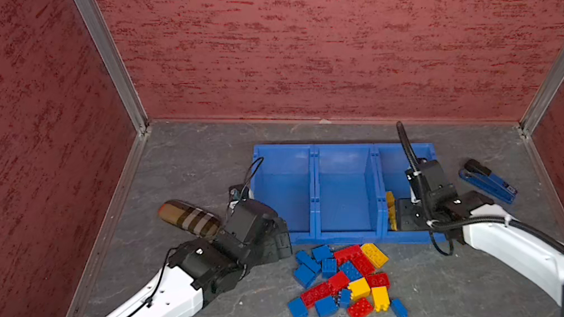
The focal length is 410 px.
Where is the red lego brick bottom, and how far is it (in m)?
(358, 311), 0.864 m
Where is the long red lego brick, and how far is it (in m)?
(341, 280), 0.889 m
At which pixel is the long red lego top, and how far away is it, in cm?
(356, 255), 94.0 cm
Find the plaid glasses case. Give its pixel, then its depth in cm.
(182, 215), 99.0 cm
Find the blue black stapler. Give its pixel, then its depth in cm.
(476, 174), 107.6 cm
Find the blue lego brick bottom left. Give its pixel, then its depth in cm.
(297, 307), 88.2 cm
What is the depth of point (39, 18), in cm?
82.1
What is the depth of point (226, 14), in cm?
98.9
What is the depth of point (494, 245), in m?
0.588
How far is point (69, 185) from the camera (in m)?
0.922
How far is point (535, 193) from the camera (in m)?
1.079
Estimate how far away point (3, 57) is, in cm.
72.9
